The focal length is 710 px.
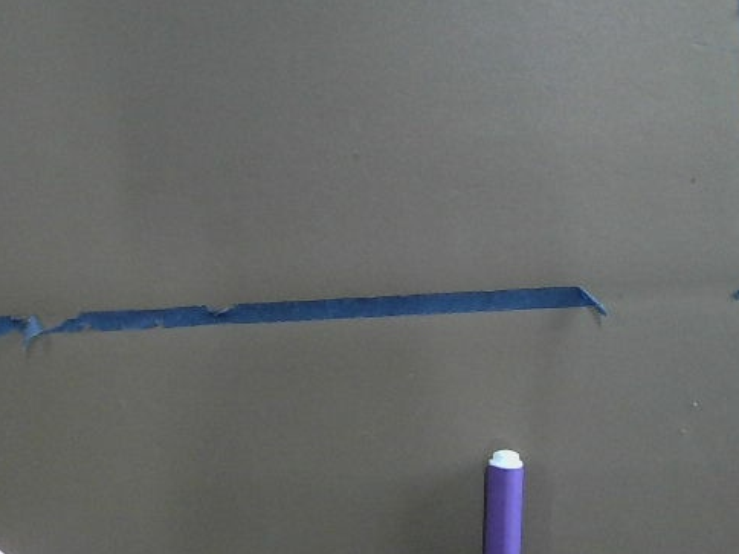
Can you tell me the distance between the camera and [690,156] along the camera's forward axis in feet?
1.074

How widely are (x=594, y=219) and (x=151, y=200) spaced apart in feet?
0.722

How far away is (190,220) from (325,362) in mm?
99

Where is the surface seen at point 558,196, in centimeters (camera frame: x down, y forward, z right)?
(-3.9, 33.5, 9.1)

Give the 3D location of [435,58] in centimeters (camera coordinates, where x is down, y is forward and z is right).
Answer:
(-10.9, 34.8, 3.3)

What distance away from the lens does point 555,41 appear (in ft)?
1.118

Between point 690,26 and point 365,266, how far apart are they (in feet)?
0.644

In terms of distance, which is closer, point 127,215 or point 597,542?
point 597,542

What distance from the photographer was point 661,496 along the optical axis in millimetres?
318

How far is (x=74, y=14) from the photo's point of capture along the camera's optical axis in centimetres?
37.8

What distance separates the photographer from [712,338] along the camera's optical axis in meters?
0.320

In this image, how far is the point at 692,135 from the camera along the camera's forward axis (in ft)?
1.076

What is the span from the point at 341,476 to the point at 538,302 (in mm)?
125

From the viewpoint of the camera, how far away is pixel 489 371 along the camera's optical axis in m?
0.333

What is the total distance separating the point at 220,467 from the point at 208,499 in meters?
0.016

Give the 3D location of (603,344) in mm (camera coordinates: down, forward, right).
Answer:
(32, 327, 110)

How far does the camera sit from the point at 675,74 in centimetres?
33.1

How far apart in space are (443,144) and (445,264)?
2.35 inches

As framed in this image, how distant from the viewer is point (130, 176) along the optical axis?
366 millimetres

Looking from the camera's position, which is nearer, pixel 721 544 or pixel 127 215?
pixel 721 544

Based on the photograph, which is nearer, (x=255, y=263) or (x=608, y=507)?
(x=608, y=507)
